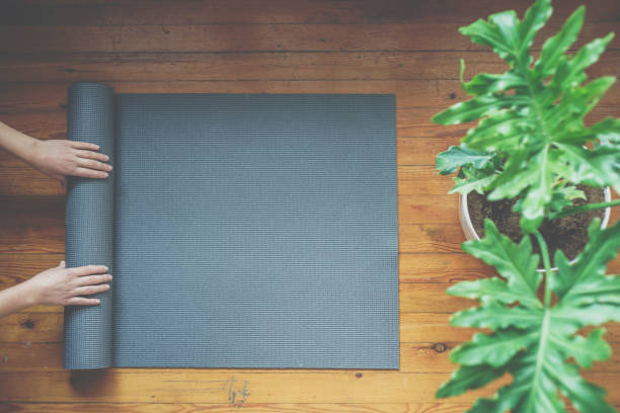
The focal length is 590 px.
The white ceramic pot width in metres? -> 0.3
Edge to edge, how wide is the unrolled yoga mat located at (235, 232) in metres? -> 0.6
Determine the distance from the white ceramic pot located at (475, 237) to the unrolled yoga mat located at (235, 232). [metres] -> 0.5
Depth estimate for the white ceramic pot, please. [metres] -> 1.1
